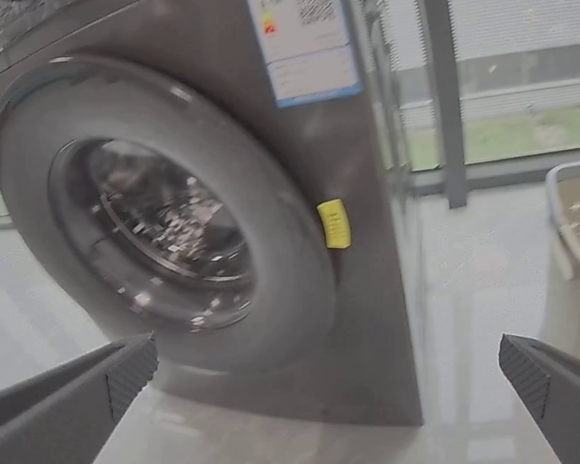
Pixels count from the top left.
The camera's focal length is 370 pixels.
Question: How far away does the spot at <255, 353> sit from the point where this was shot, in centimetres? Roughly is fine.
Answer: It's roughly 52 centimetres from the lens.

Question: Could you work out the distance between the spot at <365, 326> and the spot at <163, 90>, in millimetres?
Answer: 337 millimetres or so.

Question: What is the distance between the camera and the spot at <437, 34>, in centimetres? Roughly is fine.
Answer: I'd say 72 centimetres.

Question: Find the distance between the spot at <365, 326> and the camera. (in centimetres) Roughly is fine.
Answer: It's roughly 44 centimetres from the lens.

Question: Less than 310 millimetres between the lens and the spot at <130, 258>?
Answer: no

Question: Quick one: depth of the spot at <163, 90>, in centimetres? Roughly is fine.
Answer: The spot at <163, 90> sits about 30 centimetres away.

